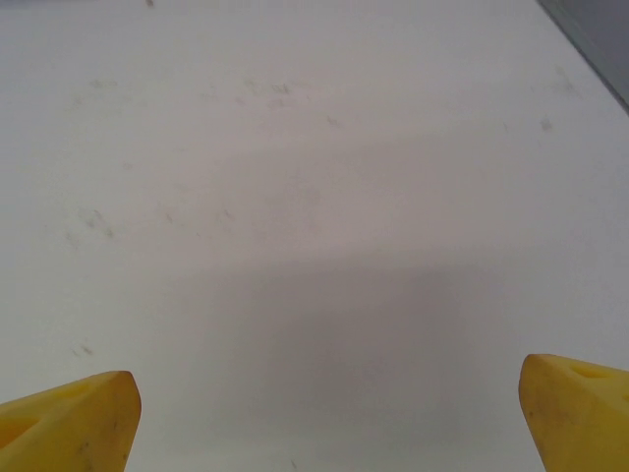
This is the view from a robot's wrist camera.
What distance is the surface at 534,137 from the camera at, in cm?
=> 24.3cm from the camera.
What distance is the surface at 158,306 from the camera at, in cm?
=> 19.5cm from the camera.
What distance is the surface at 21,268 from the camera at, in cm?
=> 21.0cm from the camera.
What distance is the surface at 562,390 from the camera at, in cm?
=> 7.7cm from the camera.
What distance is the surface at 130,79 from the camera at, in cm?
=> 29.3cm from the camera.
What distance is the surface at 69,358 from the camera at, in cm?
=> 18.3cm from the camera.
